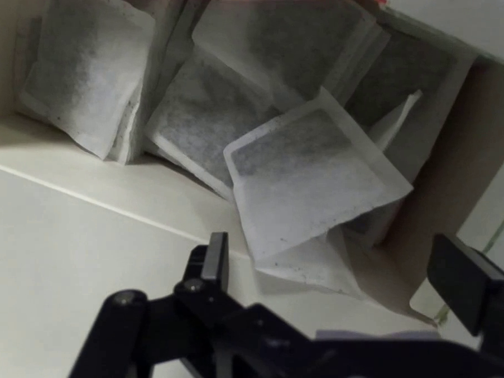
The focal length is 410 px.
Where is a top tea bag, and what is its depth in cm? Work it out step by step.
Position in the image: (288, 42)
Opposite edges: (212, 55), (361, 55)
Apparent span = 361 - 212 = 149 px
True span: about 7.6 cm
Depth = focal length * true span / apparent span = 410 * 7.6 / 149 = 20.9 cm
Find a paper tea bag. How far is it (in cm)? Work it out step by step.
Position in the image: (85, 77)
Opposite edges: (37, 56), (136, 86)
Apparent span = sqrt((136 - 37)^2 + (86 - 56)^2) = 103 px
True span: about 5.4 cm
Depth = focal length * true span / apparent span = 410 * 5.4 / 103 = 21.5 cm
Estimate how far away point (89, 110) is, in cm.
20.6
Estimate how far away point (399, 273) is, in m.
0.230
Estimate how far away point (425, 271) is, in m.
0.205
